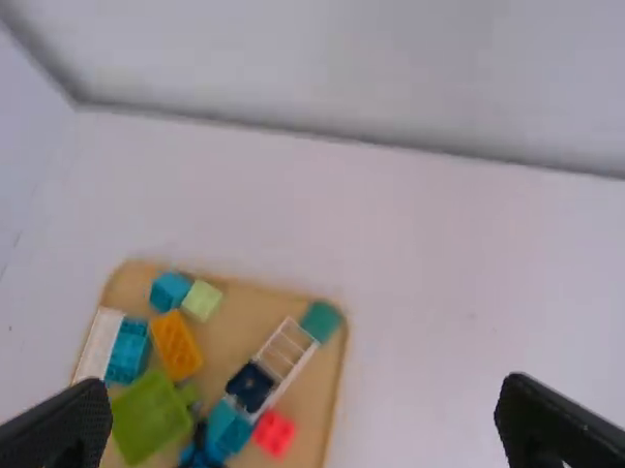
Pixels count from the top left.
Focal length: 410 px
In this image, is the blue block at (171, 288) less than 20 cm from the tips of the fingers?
No.
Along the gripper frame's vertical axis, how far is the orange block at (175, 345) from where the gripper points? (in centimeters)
Down by 18.5 cm.
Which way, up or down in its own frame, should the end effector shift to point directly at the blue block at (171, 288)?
Down.
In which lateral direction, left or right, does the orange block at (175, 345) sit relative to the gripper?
Left.
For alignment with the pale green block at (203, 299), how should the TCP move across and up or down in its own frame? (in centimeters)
Left by 10.1 cm and down by 15.0 cm.
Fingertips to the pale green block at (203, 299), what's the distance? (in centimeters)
33.1 cm.
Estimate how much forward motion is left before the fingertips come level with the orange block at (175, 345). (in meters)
0.245 m.
